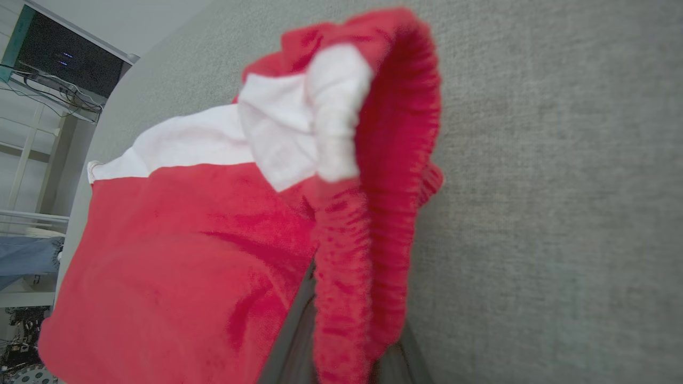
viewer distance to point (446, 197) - 87 mm
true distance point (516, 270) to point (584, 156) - 37 mm
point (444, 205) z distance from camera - 87 mm
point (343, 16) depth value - 145 mm
